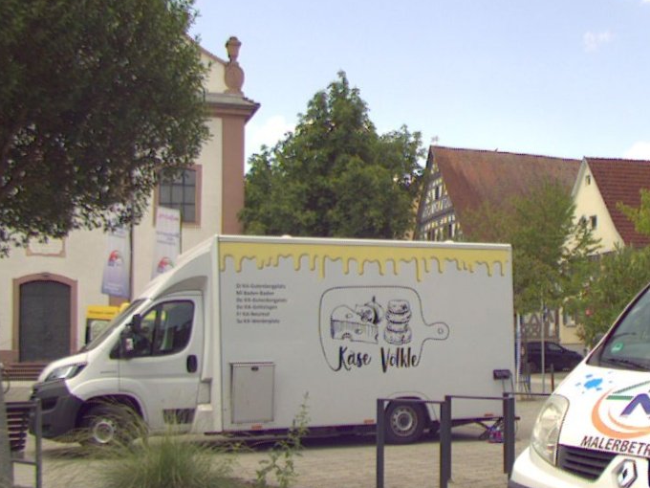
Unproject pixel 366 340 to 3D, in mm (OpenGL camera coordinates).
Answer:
(595, -1276, -13004)

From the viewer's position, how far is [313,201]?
40.8 metres

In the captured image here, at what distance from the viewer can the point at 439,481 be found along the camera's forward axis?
26.7 feet

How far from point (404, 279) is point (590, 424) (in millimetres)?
8528

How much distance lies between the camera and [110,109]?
20.7ft

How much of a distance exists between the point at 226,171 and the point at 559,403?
36.9 m

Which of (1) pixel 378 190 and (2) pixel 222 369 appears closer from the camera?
(2) pixel 222 369

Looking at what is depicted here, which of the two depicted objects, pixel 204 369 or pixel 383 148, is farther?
pixel 383 148

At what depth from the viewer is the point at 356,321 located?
13.0 m

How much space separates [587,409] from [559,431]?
0.60ft

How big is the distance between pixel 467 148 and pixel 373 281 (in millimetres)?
55933

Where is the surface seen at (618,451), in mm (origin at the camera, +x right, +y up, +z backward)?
(1450, -978, -4527)

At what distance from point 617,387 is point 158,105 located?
3.40 m

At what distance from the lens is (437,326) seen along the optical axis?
1340cm

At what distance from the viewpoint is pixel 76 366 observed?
39.5 ft

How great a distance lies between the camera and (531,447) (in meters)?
5.15

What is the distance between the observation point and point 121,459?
707 cm

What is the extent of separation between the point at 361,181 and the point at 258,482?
29.8 meters

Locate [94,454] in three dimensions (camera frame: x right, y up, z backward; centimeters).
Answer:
(-167, -147, -690)

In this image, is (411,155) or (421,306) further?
(411,155)

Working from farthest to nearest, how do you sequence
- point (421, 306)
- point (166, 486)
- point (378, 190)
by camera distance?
point (378, 190)
point (421, 306)
point (166, 486)

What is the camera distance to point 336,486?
851cm

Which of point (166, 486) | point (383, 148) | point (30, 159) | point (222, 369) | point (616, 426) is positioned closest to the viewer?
point (616, 426)
